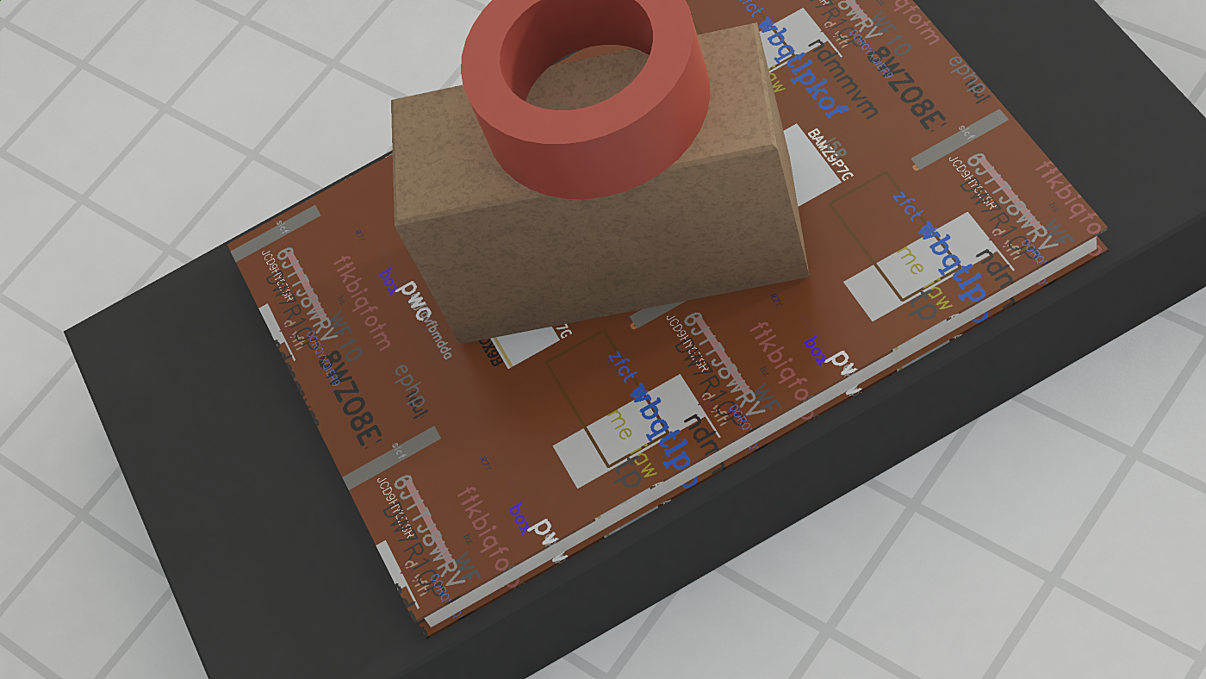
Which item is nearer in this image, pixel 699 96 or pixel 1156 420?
pixel 699 96

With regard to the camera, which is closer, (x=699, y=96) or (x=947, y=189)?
(x=699, y=96)

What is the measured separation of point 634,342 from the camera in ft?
1.470

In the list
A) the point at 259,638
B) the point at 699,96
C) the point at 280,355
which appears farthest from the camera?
the point at 280,355

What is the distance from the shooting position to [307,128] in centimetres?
55.9

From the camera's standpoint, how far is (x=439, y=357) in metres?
0.458

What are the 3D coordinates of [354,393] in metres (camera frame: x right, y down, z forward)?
(-0.057, 0.012, 0.458)

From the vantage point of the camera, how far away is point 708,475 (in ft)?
1.432

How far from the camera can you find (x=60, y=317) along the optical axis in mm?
544

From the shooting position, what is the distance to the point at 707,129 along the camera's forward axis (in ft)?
1.349

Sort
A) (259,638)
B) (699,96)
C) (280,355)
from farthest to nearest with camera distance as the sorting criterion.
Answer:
(280,355), (259,638), (699,96)

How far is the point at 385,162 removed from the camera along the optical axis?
0.491 m

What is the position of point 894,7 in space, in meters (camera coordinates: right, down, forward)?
(0.070, -0.080, 0.481)

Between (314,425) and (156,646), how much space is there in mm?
70

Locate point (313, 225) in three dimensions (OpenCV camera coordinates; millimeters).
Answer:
(-70, -28, 486)

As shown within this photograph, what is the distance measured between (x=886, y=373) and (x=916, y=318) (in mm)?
14

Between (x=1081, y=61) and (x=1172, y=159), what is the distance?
0.036m

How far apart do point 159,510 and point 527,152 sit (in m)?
0.134

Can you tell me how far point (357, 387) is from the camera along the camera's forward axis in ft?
1.505

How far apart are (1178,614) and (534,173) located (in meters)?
0.168

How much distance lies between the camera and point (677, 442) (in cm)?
43.2

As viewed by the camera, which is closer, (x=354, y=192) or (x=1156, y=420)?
(x=1156, y=420)

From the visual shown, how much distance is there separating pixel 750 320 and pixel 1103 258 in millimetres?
79
